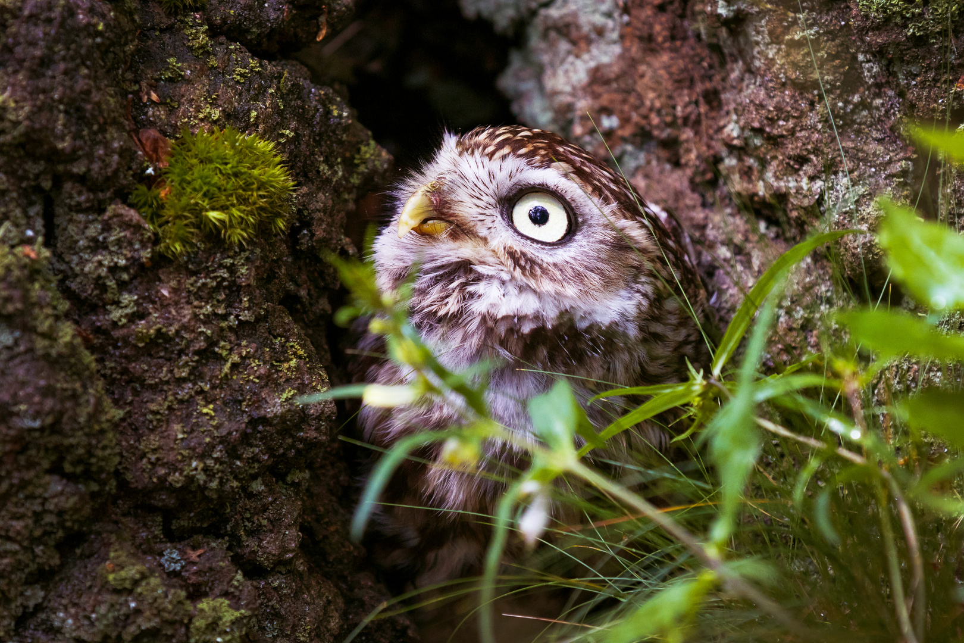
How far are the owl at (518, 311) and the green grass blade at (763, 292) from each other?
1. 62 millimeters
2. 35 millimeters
1. 62 millimeters
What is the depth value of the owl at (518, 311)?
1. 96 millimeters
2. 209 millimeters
2. 209 millimeters
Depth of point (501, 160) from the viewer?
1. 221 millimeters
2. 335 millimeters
1. 221 millimeters
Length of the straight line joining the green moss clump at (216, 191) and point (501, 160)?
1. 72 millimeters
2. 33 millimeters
1. 72 millimeters
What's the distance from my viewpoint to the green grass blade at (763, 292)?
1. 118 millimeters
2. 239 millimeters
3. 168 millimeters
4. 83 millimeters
3. 168 millimeters
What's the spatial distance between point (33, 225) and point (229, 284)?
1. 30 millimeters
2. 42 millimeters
2. 42 millimeters
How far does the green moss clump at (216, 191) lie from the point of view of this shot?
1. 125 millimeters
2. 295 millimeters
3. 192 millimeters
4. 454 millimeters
3. 192 millimeters
